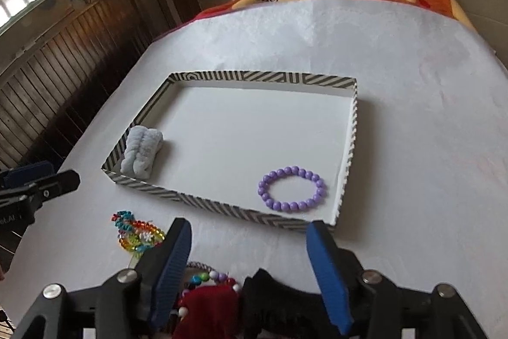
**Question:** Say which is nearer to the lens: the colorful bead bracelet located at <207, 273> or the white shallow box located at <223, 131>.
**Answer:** colorful bead bracelet

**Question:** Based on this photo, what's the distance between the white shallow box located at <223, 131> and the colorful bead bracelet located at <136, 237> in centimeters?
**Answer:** 19.1

